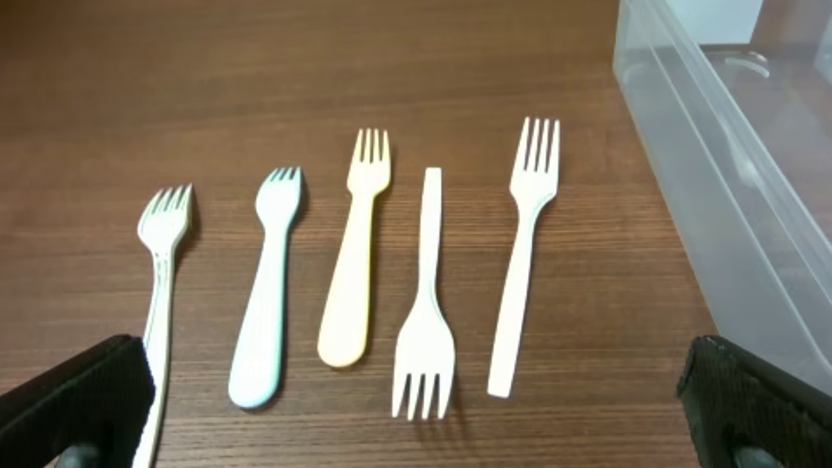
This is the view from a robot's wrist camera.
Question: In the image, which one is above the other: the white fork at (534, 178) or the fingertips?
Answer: the white fork at (534, 178)

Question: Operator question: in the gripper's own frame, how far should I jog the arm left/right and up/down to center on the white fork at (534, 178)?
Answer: 6.8 cm right and 8.5 cm down

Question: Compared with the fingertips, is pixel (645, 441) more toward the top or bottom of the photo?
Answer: bottom

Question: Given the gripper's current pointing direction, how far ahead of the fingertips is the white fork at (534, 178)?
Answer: around 22.8 cm

